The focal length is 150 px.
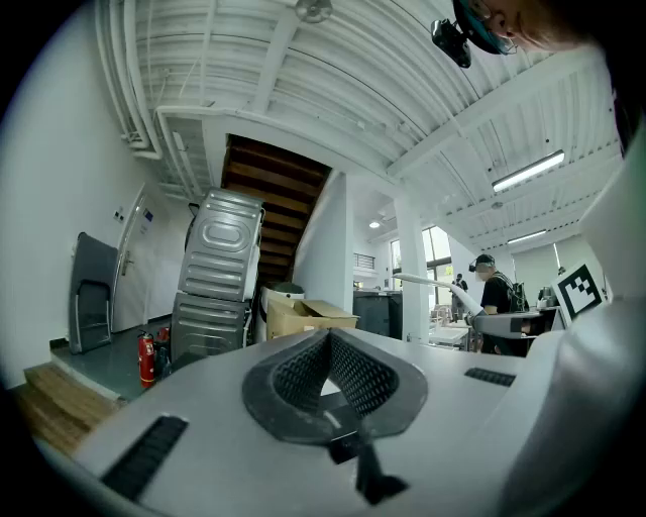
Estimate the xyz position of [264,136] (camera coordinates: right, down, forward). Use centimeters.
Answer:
(-58.1, -116.3, 119.0)

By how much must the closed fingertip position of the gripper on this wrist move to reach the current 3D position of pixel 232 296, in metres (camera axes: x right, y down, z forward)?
(-0.651, 0.222, 0.838)

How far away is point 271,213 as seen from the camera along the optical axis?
2.053 m

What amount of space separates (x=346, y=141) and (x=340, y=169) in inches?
12.44

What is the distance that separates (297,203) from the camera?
203.6 cm

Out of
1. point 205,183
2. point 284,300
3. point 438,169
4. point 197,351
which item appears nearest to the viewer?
point 197,351

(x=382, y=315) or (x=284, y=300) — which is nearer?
(x=284, y=300)

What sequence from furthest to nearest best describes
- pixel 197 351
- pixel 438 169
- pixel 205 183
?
pixel 205 183 > pixel 438 169 > pixel 197 351

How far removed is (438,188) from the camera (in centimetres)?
201.2

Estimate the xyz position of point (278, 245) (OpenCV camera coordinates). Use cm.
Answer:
(-79.0, -18.6, 248.9)

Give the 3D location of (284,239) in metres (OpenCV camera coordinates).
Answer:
(-0.644, -0.270, 2.337)

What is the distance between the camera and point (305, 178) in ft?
5.959

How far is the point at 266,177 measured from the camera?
1.654 meters

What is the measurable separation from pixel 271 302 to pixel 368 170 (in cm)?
171.0

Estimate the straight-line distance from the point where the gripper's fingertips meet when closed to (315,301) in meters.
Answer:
1.368

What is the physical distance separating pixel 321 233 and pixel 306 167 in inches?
34.07

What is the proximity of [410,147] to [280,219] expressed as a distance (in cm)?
194.4

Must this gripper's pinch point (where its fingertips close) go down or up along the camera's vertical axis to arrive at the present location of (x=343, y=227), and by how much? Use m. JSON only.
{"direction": "up", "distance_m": 0.350}

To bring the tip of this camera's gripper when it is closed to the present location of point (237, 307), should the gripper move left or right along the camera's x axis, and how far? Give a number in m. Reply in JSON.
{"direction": "left", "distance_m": 0.614}

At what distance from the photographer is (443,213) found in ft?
8.609

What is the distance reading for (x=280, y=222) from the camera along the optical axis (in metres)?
2.101

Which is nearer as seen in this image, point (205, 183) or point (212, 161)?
point (212, 161)

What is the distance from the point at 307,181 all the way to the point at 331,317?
5.528 ft

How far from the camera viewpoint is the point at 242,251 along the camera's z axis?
1041 millimetres

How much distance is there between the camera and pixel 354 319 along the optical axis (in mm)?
1005

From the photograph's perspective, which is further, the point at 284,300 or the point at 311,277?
the point at 311,277

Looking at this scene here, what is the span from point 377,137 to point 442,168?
3.545 ft
